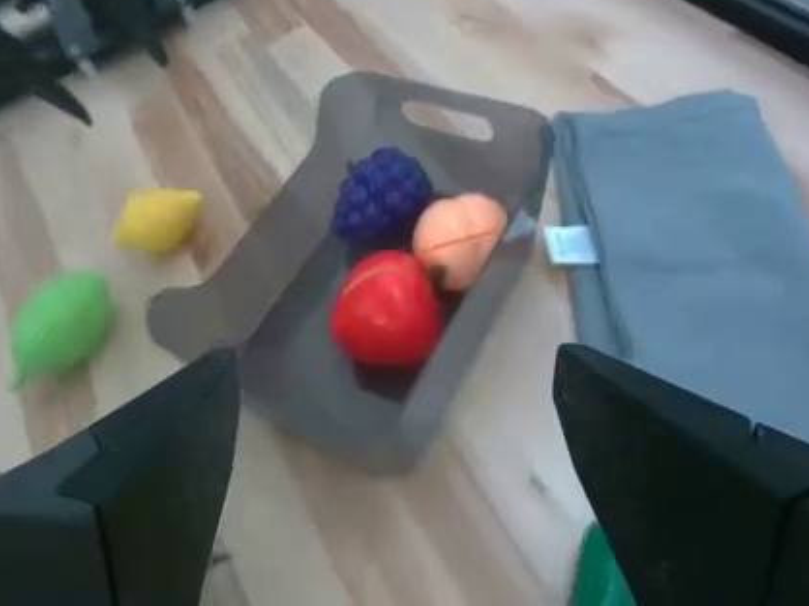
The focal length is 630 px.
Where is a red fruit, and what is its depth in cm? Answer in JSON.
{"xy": [386, 324], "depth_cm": 30.4}
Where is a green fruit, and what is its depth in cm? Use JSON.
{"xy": [62, 318], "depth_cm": 36.4}
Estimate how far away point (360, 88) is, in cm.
36.8
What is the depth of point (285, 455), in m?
0.330
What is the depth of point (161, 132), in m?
0.508
